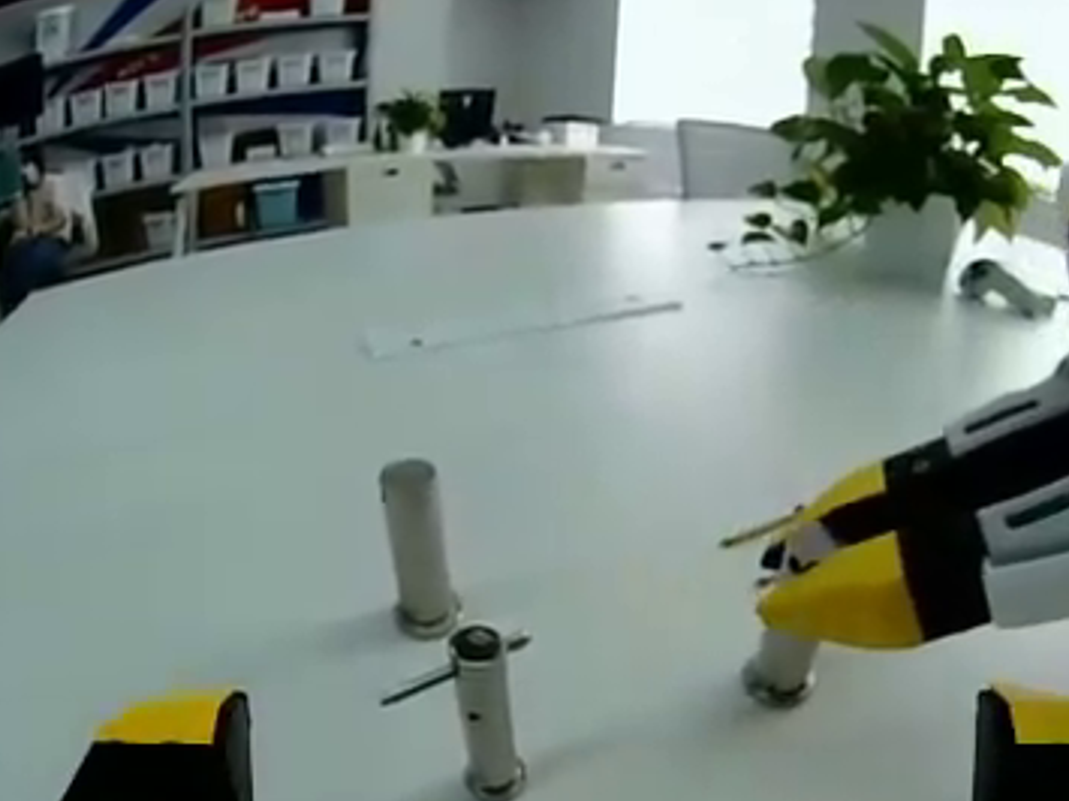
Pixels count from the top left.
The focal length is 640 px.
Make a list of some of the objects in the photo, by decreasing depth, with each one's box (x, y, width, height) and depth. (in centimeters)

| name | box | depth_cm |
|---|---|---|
| white storage bin | [277, 120, 39, 40] | 401.6 |
| white storage bin | [316, 48, 42, 36] | 391.4 |
| white storage bin | [274, 51, 42, 39] | 375.8 |
| white storage bin | [235, 57, 36, 39] | 363.1 |
| white storage bin | [139, 142, 36, 42] | 355.9 |
| white storage bin | [193, 60, 36, 39] | 350.6 |
| white storage bin | [142, 69, 36, 42] | 337.2 |
| green potted plant | [379, 90, 67, 64] | 282.1 |
| white cabinet | [343, 157, 94, 69] | 249.6 |
| gray office chair | [678, 120, 117, 79] | 157.8 |
| green potted plant | [741, 24, 319, 262] | 69.3 |
| silver metal cylinder | [379, 458, 82, 180] | 21.6 |
| silver metal cylinder | [741, 629, 78, 79] | 19.2 |

